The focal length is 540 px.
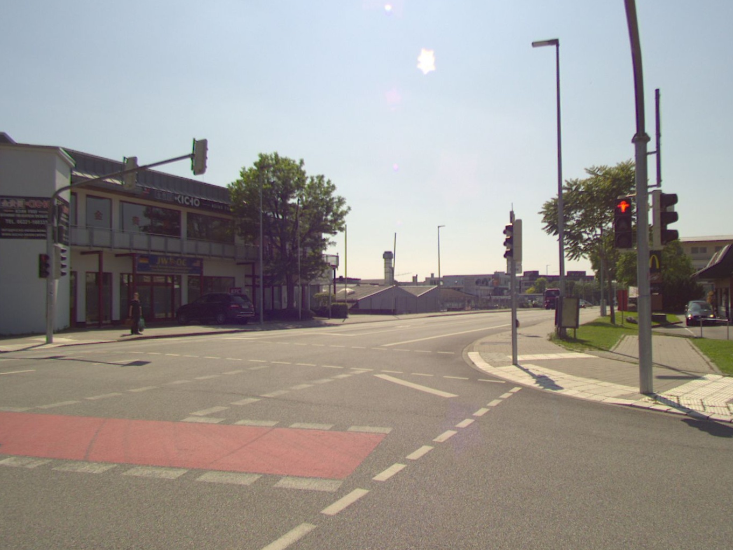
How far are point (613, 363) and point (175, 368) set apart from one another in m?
8.91

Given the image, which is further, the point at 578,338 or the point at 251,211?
the point at 251,211

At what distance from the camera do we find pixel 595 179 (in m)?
27.3

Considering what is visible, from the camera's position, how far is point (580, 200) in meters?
27.6

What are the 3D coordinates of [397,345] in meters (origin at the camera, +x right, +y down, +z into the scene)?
(0.95, 2.06, 16.17)

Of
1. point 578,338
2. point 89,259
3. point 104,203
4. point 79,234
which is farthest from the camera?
point 104,203

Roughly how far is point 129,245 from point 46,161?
6.59 meters

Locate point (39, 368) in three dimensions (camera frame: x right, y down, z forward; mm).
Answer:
(-6483, 1814, 11087)

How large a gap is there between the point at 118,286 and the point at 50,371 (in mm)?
21557

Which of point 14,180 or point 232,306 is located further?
point 232,306

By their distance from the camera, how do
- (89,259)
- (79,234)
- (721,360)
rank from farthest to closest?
(89,259)
(79,234)
(721,360)

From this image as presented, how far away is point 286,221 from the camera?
3706 centimetres

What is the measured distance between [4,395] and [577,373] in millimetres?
9431

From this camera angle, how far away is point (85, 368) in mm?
11052

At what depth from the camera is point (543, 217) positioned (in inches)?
1181

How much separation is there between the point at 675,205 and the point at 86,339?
802 inches

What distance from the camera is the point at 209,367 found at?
1098cm

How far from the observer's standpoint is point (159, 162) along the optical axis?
16.8m

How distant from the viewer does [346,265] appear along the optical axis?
41.5 meters

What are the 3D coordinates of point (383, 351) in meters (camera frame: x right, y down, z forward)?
(0.49, 2.01, 14.49)

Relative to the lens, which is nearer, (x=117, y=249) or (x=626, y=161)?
(x=626, y=161)

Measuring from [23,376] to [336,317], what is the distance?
30465 mm

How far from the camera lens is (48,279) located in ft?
63.3
